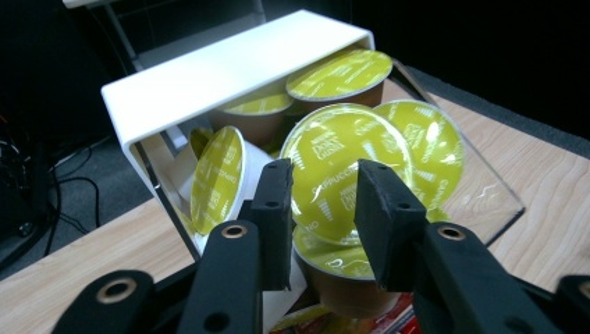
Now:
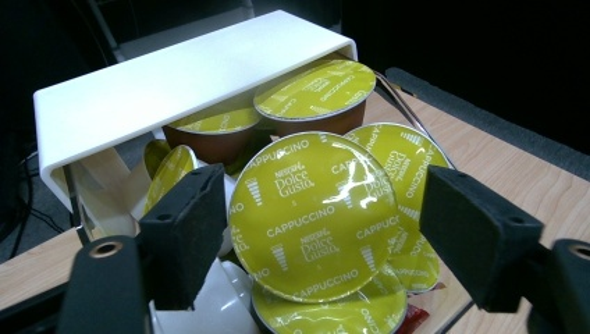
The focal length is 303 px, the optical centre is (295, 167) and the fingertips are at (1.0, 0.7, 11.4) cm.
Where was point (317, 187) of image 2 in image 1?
[347, 148]
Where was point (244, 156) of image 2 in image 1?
[276, 137]
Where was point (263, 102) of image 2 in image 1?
[295, 87]
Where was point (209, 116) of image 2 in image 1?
[249, 101]
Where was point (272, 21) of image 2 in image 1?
[296, 20]
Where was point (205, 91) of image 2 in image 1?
[245, 79]
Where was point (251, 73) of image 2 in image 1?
[284, 63]
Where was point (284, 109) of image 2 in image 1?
[314, 91]
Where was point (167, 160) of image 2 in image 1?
[213, 141]
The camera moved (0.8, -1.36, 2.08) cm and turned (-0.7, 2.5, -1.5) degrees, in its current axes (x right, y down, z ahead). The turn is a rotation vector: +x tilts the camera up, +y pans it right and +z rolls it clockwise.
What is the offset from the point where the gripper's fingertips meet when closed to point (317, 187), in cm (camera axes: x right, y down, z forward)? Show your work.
Match in image 1: (347, 148)
Lens distortion: small
Without the rotation = (347, 148) rotated by (0.7, -2.5, 1.5) degrees = (334, 146)
Parallax in y = 146 − 187 = -41 px
Pixels from centre = 146 − 167 = -21 px
Depth = (focal length × move down − pixels from centre × move ahead) ÷ parallax = (303 × (-1.36) − (-21) × 2.08) ÷ (-41) = (-412.08 − (-43.68)) ÷ (-41) = -368.4 ÷ (-41) = 9.0 cm
Right of the camera = (x − centre x) × depth ÷ focal length = (317 − 295) × 9.0 ÷ 303 = 0.7 cm
Down from the camera = (y − centre y) × depth ÷ focal length = (187 − 167) × 9.0 ÷ 303 = 0.6 cm
Offset = (right, down, depth) − fingertips = (0.7, 0.6, 9.0) − (1.0, 0.7, 11.4) = (-0.3, -0.1, -2.4) cm
Would closing now pinch that exact spot? yes
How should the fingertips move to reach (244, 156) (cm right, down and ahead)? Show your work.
Match in image 1: (276, 137)
Lens distortion: small
Without the rotation = (276, 137) rotated by (0.7, -2.5, 1.5) degrees = (263, 132)
Parallax in y = 132 − 156 = -24 px
Pixels from centre = 132 − 167 = -35 px
Depth = (focal length × move down − pixels from centre × move ahead) ÷ parallax = (303 × (-1.36) − (-35) × 2.08) ÷ (-24) = (-412.08 − (-72.8)) ÷ (-24) = -339.28 ÷ (-24) = 14.1 cm
Right of the camera = (x − centre x) × depth ÷ focal length = (244 − 295) × 14.1 ÷ 303 = -2.4 cm
Down from the camera = (y − centre y) × depth ÷ focal length = (156 − 167) × 14.1 ÷ 303 = -0.5 cm
Offset = (right, down, depth) − fingertips = (-2.4, -0.5, 14.1) − (1.0, 0.7, 11.4) = (-3.4, -1.2, 2.7) cm
Would closing now pinch that exact spot? no
